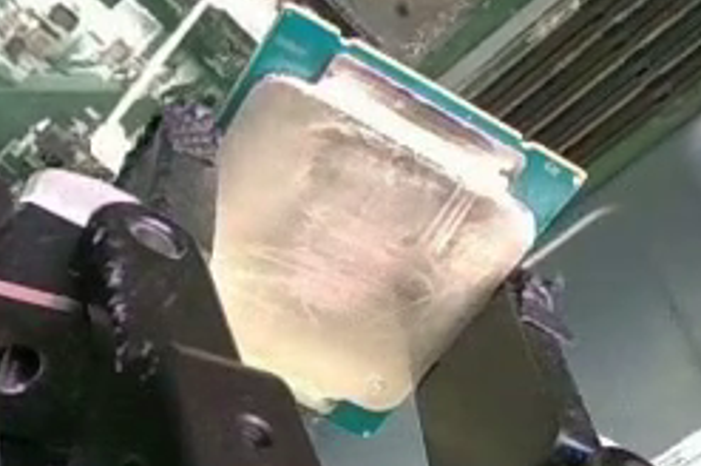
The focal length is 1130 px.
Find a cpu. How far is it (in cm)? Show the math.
Position in the image: (373, 214)
Edge pixels: (224, 106), (472, 315)
Span in the image = √((472 − 224)² + (315 − 106)²) = 324 px
Real span ≈ 4.4 cm
Distance = focal length × real span / span in the image = 1130 × 4.4 / 324 = 15.3 cm
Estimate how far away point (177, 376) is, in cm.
9.0
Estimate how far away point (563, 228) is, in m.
0.325
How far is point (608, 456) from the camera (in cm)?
12.4
